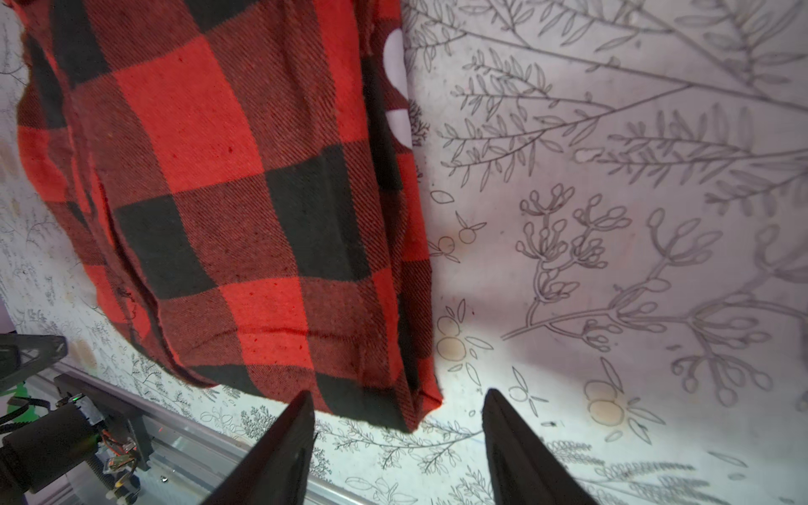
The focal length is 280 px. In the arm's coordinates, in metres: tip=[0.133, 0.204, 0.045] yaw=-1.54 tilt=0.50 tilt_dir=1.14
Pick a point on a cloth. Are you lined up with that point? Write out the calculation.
Cloth: pixel (225, 183)
Where the gripper would land: (429, 354)
Gap right in the image: about -0.070 m
Gap up in the image: about 0.067 m
Image right, in the arm's axes = (cos(yaw), sin(yaw)) = (cos(-1.54), sin(-1.54)) = (0.031, -1.000)
Image up, in the arm's axes = (-sin(yaw), cos(yaw)) = (1.000, 0.031)
Move = gap right * image right + gap up * image up = -0.070 * (0.031, -1.000) + 0.067 * (1.000, 0.031) = (0.065, 0.072) m
New position = tip + move = (0.133, 0.204) + (0.065, 0.072) = (0.198, 0.276) m
Distance to move = sqrt(0.065^2 + 0.072^2) = 0.097 m
Lined up (within 0.02 m)? 0.097 >= 0.02, so no
